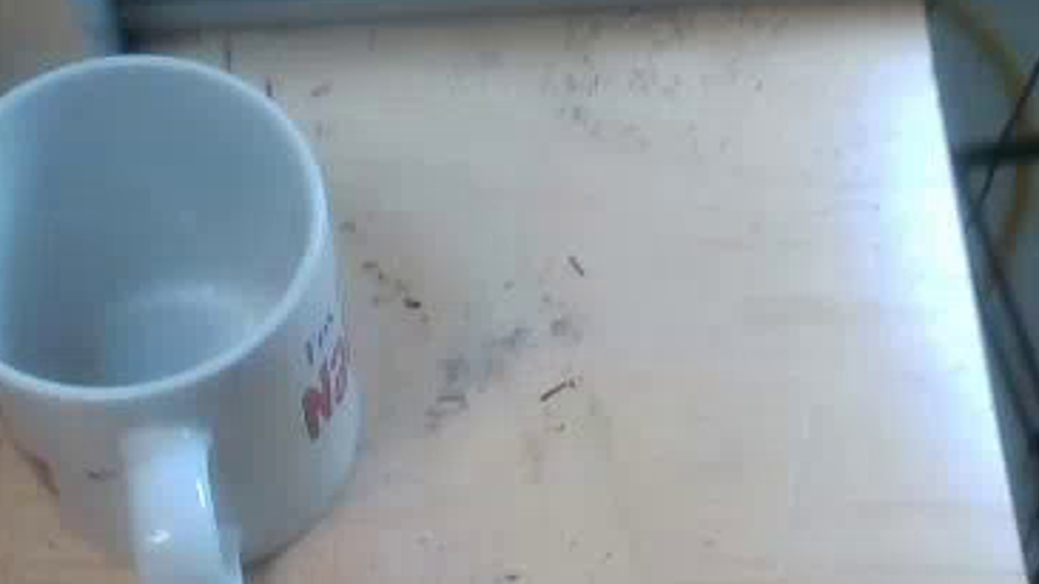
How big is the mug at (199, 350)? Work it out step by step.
Physical size ≈ 12.3 cm
Endpoints: (21, 82), (315, 523)
Size in pixels = sqrt((315 - 21)^2 + (523 - 82)^2) = 530 px
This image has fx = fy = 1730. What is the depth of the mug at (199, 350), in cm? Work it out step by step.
Depth = focal length * physical size / size in pixels = 1730 * 12.3 / 530 = 40.1 cm
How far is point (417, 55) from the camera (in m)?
0.490
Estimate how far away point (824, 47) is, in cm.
49.0
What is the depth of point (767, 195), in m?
0.468
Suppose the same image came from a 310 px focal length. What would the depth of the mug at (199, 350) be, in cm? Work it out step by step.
Depth = focal length * physical size / size in pixels = 310 * 12.3 / 530 = 7.2 cm
